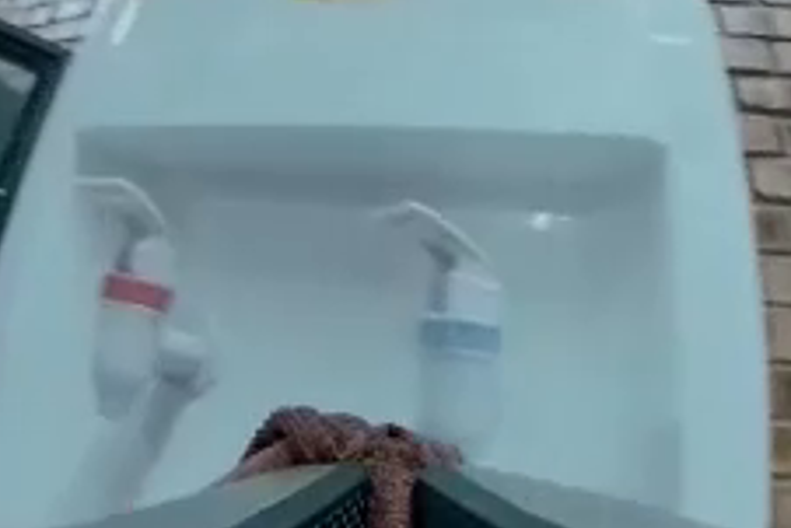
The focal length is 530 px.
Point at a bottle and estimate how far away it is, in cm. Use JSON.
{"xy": [460, 333], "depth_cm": 13.7}
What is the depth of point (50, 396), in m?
0.193
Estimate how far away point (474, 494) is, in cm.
9.0
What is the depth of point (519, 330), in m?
0.184
